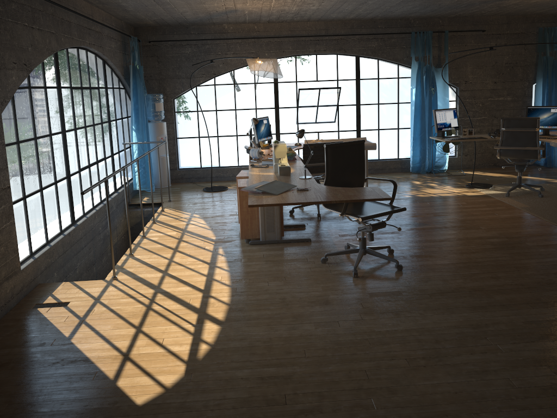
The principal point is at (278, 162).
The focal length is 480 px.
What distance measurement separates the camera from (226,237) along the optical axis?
4924 millimetres

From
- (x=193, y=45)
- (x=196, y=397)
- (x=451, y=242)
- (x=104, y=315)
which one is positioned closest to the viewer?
(x=196, y=397)

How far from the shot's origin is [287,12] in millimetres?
6667

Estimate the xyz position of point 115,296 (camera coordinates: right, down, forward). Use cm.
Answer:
(-122, 100, 357)

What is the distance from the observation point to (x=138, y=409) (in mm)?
2288

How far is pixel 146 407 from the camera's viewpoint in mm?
2298

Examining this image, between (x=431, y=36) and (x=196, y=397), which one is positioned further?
(x=431, y=36)

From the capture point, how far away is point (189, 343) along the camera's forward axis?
2868 mm

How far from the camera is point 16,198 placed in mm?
17387

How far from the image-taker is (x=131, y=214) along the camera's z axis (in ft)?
21.4

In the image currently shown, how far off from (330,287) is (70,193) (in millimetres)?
2802

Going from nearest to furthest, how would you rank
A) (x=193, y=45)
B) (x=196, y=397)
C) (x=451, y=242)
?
(x=196, y=397) < (x=451, y=242) < (x=193, y=45)

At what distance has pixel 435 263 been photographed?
3982 mm

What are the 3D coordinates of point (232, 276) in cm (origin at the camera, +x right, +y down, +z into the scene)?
(-37, 92, 387)

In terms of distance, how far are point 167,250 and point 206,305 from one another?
1329mm

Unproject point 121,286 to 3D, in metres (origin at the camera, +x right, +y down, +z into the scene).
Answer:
(-1.24, 0.97, 3.77)

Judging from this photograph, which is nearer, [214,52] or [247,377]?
[247,377]

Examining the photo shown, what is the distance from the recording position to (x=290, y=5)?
606 cm

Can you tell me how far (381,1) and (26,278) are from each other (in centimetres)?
497

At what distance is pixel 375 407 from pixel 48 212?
16.6 meters

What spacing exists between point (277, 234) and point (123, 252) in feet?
8.88

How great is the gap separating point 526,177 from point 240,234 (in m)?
4.84

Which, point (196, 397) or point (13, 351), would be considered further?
point (13, 351)
